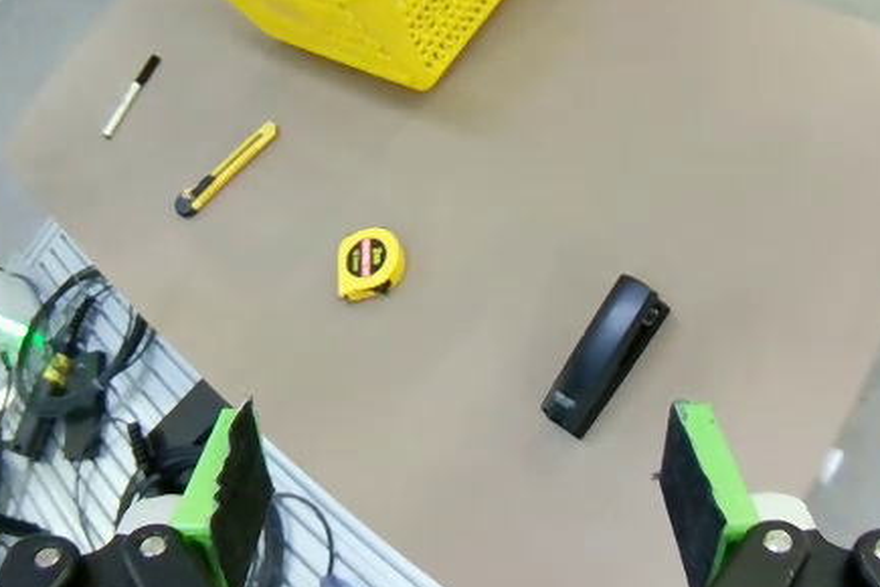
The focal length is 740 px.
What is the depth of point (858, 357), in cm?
46.0
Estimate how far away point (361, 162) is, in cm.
72.2
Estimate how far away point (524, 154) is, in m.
0.66
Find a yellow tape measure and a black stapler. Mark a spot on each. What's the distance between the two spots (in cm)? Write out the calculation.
Yellow tape measure: at (371, 260), depth ≈ 63.2 cm
Black stapler: at (632, 310), depth ≈ 49.0 cm
Gap across the image ≈ 19.5 cm
Depth gap = 63.2 - 49.0 = 14.2 cm
Straight-line distance = √(gap across the image² + depth gap²) = √(19.5² + 14.2²) = 24.1 cm
